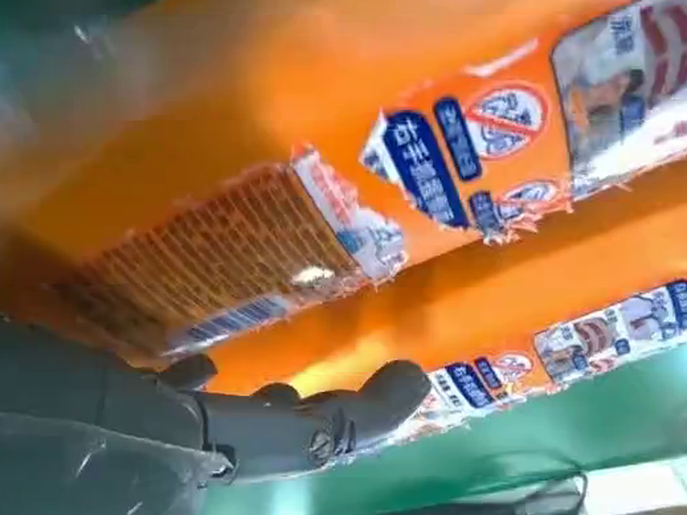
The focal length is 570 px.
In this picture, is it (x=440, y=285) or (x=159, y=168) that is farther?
(x=440, y=285)

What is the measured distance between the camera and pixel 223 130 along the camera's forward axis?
0.101 metres

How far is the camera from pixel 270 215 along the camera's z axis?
113 millimetres

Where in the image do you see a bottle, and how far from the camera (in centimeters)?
[356,103], 9.9 centimeters

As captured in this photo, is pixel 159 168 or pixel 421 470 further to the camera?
pixel 421 470

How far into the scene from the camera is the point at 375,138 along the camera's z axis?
0.103 meters

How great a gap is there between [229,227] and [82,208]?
0.029 metres

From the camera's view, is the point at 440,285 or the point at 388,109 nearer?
the point at 388,109

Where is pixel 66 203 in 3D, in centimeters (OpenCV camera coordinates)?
(-5.5, -1.1, 10.8)

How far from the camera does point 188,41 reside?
0.097m

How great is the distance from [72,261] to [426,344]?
12.0 cm

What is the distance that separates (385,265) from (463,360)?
0.080 metres

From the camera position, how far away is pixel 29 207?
0.359 ft

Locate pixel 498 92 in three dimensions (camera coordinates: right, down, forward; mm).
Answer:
(26, -28, 100)

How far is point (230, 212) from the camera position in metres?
0.111

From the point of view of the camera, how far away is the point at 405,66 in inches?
3.77

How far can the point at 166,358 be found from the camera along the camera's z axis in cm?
14.7
